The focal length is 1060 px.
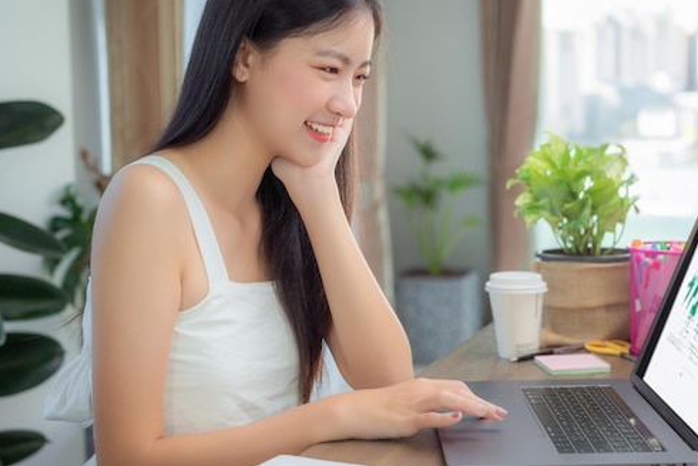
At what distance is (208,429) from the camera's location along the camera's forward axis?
150cm

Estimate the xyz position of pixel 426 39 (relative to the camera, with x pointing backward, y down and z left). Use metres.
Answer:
(-5.58, -1.02, -0.41)

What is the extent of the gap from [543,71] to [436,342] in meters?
1.45

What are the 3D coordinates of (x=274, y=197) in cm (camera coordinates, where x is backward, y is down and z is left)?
(-173, -6, 12)

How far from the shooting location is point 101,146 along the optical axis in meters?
4.05

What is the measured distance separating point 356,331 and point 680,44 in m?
4.06

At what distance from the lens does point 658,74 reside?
5237 mm

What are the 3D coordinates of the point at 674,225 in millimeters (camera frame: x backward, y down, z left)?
(-5091, -34, -1565)

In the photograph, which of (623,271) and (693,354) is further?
(623,271)

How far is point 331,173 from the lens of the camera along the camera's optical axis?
5.38ft

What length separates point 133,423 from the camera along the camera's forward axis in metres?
1.34

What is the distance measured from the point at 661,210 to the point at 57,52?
10.2 feet

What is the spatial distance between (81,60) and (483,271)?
99.7 inches

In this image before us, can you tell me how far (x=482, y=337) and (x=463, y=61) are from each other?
147 inches

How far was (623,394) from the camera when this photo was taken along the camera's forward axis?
150 centimetres

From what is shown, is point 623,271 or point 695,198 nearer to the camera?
point 623,271

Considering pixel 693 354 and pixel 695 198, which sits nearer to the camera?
pixel 693 354

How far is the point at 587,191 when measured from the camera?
1.83 meters

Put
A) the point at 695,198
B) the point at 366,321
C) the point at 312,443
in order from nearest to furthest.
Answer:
the point at 312,443 → the point at 366,321 → the point at 695,198

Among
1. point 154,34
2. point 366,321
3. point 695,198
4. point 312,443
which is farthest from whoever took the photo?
point 695,198

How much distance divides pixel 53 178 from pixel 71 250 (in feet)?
0.76

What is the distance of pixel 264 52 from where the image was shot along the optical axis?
149 cm

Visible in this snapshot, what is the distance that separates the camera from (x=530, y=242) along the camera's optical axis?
209 inches
